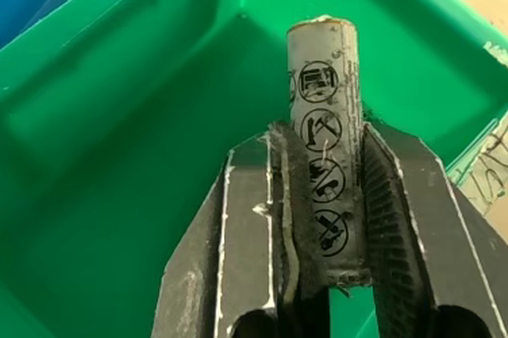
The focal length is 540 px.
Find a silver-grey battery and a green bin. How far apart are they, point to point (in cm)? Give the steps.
Silver-grey battery: pixel (322, 45), depth ≈ 9.9 cm
Green bin: pixel (27, 207), depth ≈ 17.1 cm
Difference across the image ≈ 9.7 cm
Depth difference = 17.1 − 9.9 = 7.2 cm
Distance = √(difference across the image² + depth difference²) = √(9.7² + 7.2²) = 12.1 cm
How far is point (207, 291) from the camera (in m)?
0.060
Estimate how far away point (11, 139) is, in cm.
13.9
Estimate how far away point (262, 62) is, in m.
0.213
